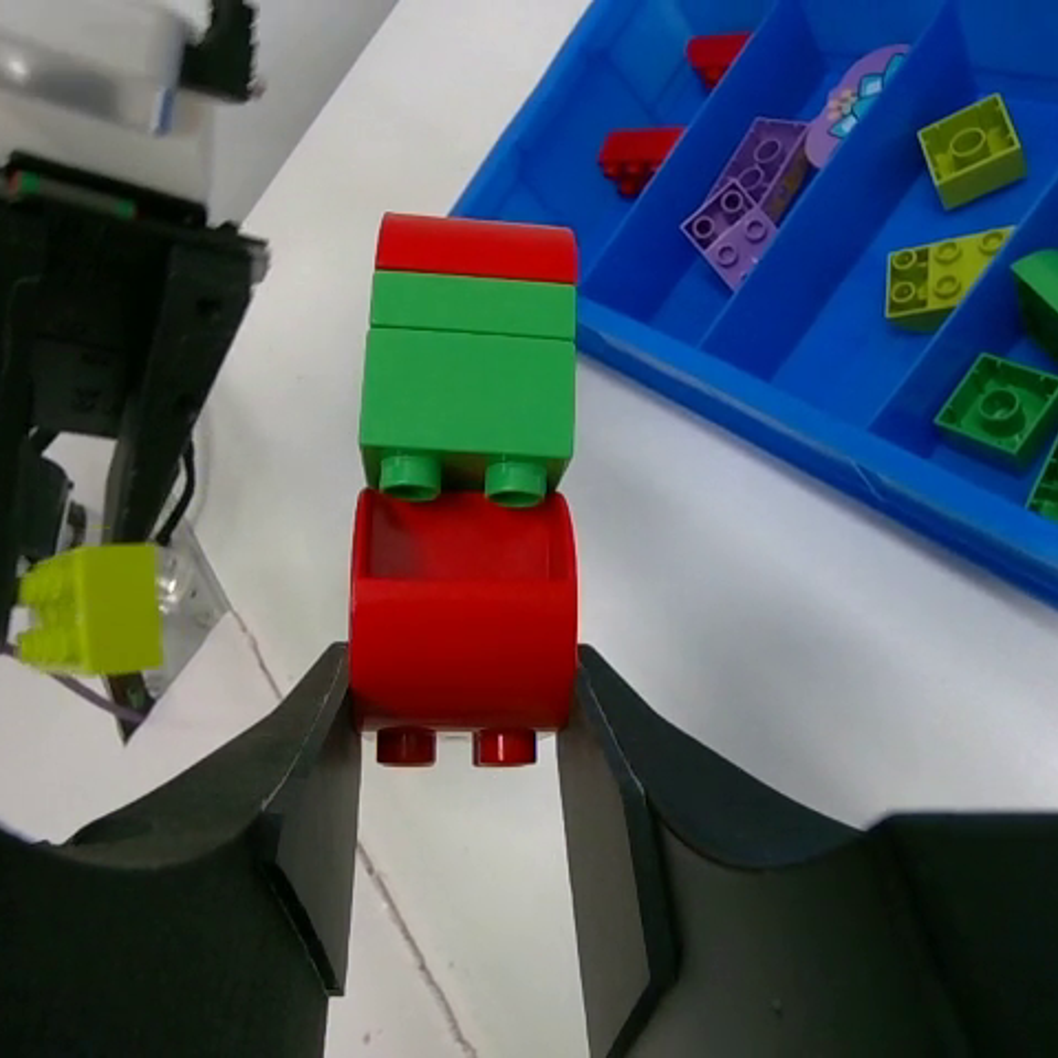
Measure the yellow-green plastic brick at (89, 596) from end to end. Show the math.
Actual size ≈ 3.1 cm
Opposite edges: (89, 547), (89, 675)
Size in pixels = 675 − 547 = 128 px
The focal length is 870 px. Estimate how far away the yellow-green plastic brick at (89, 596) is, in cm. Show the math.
Depth = focal length × actual size ÷ size in pixels = 870 × 3.1 ÷ 128 = 21.1 cm
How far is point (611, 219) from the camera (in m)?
0.498
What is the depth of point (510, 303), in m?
0.133
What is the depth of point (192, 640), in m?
0.601
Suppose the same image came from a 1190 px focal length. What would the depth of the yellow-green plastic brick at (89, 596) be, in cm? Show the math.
Depth = focal length × actual size ÷ size in pixels = 1190 × 3.1 ÷ 128 = 28.8 cm
